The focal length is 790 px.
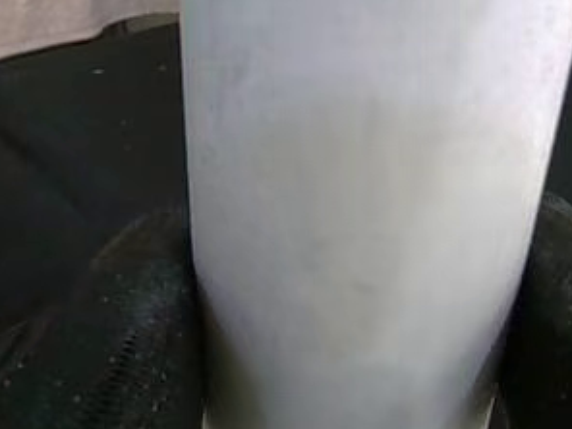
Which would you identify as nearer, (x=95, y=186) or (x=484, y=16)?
(x=484, y=16)

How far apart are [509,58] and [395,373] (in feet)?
0.10

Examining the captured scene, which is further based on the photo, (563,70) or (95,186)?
(95,186)

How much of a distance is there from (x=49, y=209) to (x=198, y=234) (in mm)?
262

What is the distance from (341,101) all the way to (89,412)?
3.1 centimetres

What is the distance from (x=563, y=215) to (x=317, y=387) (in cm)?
3.0

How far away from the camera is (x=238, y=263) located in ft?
0.23

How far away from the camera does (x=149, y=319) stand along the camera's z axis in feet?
0.23

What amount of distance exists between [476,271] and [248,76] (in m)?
0.03

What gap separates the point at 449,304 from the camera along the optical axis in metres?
0.07

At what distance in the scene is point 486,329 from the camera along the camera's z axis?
0.241ft

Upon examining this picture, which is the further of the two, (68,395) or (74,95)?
(74,95)

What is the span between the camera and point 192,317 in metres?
0.08

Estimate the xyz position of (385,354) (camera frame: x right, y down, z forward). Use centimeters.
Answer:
(0.9, 1.3, 7.1)

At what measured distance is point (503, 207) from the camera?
66 mm

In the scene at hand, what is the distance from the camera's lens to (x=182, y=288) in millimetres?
75

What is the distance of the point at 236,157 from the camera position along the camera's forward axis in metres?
0.07

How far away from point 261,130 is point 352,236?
0.01 metres

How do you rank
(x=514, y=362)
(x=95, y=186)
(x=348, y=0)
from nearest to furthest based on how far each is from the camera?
(x=348, y=0) → (x=514, y=362) → (x=95, y=186)

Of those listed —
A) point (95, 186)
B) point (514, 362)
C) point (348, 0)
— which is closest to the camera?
point (348, 0)

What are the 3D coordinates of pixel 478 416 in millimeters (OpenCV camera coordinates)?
(20, 21, 82)

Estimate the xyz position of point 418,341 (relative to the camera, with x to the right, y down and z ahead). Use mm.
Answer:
(12, 11, 70)

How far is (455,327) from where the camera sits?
71 millimetres
